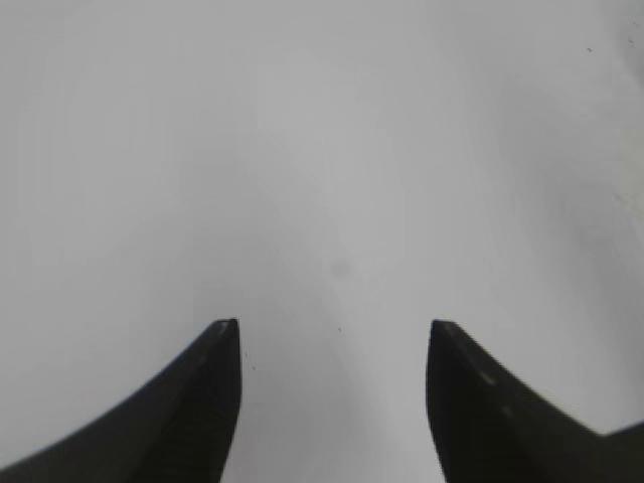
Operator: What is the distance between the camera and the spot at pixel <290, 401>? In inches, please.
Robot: 13.7 inches
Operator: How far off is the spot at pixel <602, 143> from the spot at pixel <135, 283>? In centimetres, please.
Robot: 38.6 centimetres
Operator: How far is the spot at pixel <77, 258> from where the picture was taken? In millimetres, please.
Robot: 397 millimetres
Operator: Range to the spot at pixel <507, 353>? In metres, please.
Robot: 0.350 metres
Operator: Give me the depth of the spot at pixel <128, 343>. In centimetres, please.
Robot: 37.0 centimetres
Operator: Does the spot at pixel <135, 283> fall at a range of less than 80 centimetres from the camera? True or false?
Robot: True
